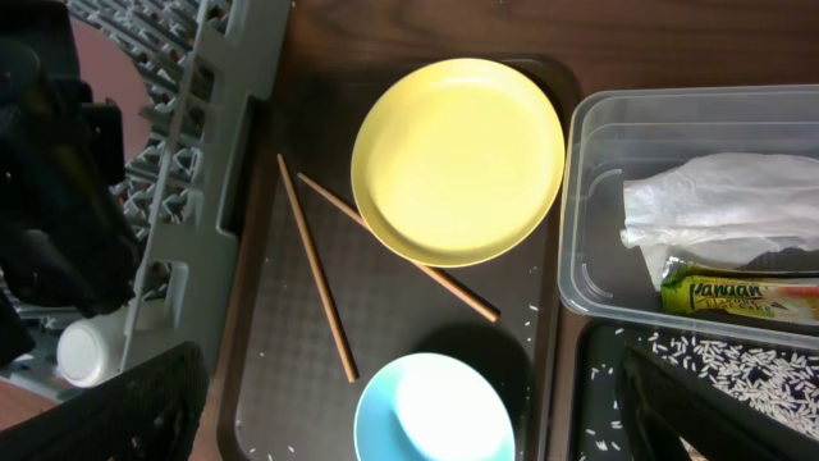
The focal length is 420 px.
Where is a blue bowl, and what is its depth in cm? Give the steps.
Position in the image: (430, 414)
Endpoints: (357, 407), (504, 407)
Span in the image = 504 − 357 = 147 px
Real span ≈ 11.2 cm
Distance from the camera = focal length × real span ÷ span in the image = 420 × 11.2 ÷ 147 = 32.0 cm
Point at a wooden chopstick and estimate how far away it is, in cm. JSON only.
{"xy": [330, 311], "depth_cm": 38.5}
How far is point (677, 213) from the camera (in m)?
0.286
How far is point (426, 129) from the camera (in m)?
0.384
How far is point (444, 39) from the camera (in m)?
0.400
